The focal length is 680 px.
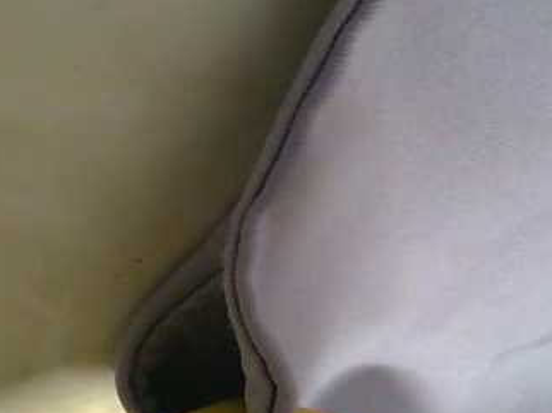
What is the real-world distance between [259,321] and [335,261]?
0.071 ft

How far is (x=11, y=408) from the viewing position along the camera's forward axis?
0.088 m

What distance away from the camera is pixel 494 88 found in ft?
0.343

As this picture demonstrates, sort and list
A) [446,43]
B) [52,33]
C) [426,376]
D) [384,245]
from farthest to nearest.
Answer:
[426,376] > [384,245] > [446,43] > [52,33]

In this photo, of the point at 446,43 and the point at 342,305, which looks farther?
the point at 342,305

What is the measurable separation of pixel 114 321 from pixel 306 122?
0.120 ft

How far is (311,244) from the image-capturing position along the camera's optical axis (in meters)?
0.098

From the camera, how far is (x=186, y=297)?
0.093m

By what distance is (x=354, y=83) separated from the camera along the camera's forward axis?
0.085m

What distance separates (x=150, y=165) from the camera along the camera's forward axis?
0.251ft

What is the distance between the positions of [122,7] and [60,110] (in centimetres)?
1.2

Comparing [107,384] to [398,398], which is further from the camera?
[398,398]

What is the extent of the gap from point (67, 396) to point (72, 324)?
1.5 cm

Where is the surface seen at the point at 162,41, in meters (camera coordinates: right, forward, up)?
(-0.011, 0.067, 0.017)

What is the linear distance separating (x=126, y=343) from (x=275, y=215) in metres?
0.027

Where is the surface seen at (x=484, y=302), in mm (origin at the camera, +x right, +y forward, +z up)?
(45, 148, -21)

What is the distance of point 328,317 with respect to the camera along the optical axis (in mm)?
111

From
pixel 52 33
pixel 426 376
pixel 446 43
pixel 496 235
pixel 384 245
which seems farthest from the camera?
pixel 426 376

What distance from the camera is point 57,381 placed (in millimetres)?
90

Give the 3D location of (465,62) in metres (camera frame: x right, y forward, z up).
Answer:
(0.027, 0.096, 0.020)

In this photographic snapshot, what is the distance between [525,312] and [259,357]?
0.341 ft

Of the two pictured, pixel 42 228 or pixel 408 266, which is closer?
pixel 42 228

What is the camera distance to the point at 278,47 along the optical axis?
7.7 centimetres
